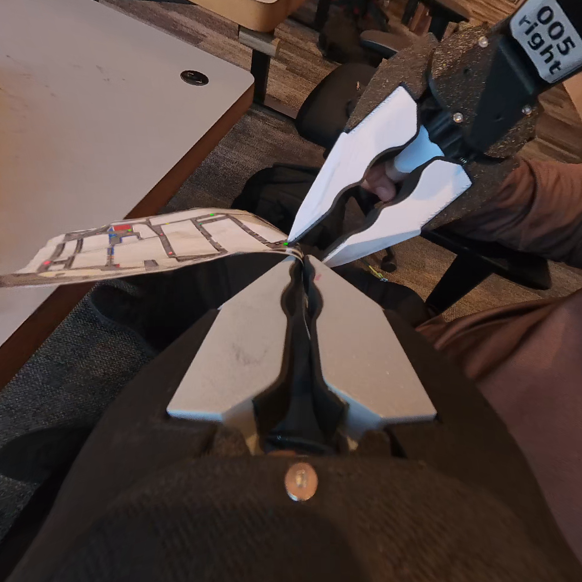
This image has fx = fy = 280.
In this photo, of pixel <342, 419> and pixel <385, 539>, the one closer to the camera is pixel <385, 539>.
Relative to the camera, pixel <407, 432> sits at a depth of 6.1 centimetres.
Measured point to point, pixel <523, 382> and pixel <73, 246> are 30.6 centimetres apart.
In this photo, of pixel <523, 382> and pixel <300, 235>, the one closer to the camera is pixel <300, 235>.
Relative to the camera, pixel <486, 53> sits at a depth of 14.3 centimetres.
